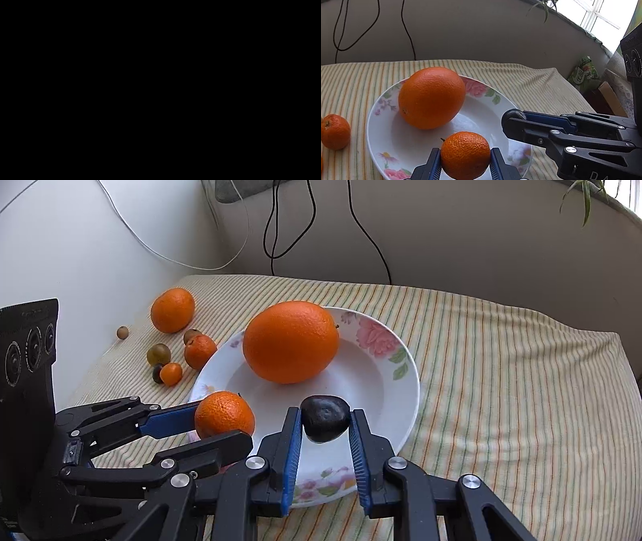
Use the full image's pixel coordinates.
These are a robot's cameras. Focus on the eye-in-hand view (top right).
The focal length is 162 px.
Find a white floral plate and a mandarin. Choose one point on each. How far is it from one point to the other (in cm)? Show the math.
White floral plate: pixel (382, 130), depth ~ 14.6 cm
Mandarin: pixel (465, 156), depth ~ 10.2 cm
Gap across the image ~ 8.4 cm
Depth gap = 14.6 - 10.2 = 4.4 cm
Straight-line distance = sqrt(gap across the image**2 + depth gap**2) = sqrt(8.4**2 + 4.4**2) = 9.5 cm
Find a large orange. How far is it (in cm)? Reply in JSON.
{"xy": [431, 97], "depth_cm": 14.8}
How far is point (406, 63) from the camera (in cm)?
28.0
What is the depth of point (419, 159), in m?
0.15
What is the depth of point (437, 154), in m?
0.11
